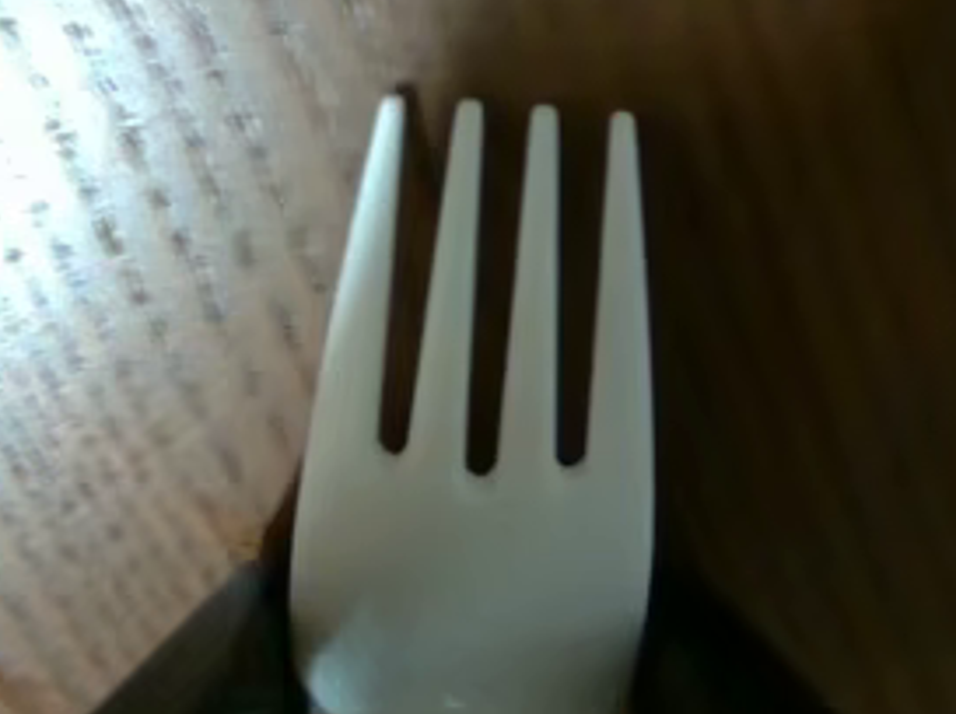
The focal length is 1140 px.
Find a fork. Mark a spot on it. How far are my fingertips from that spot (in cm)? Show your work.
Where the fingertips would meet: at (447, 621), depth: about 9.5 cm
Fork: at (470, 572), depth: about 7.7 cm
Forward = object depth - fingertip depth = 7.7 - 9.5 = -1.8 cm
Right of the fingertips: about 0.2 cm
Down from the fingertips: about -1.0 cm
Distance = sqrt(forward^2 + right^2 + down^2) = sqrt((-1.8)^2 + 0.2^2 + (-1.0)^2) = 2.1 cm
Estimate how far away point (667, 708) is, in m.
0.074
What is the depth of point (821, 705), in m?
0.068
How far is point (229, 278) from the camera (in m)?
0.082
